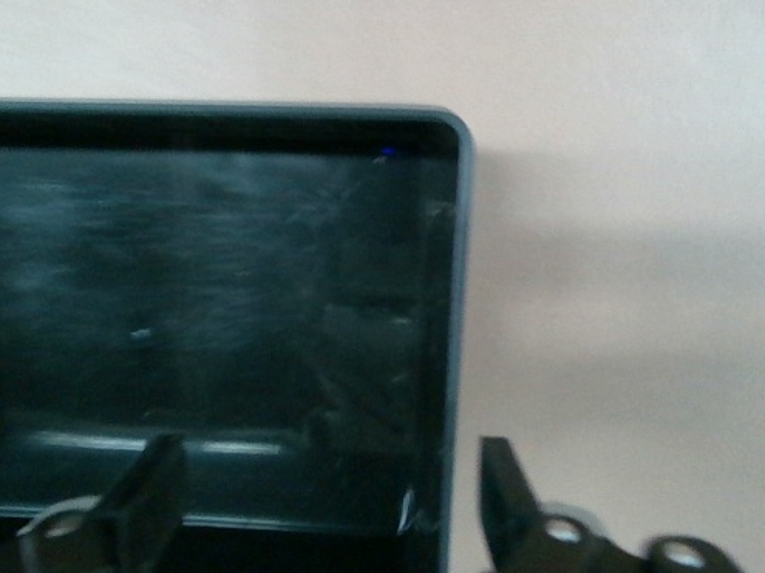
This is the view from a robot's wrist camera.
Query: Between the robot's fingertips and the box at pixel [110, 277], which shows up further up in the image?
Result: In the image, the box at pixel [110, 277] appears further up.
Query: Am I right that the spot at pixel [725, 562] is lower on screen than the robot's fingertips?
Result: Yes.
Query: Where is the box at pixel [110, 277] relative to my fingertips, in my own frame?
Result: Should be 12.9cm to the left, 2.3cm up and 15.7cm forward.
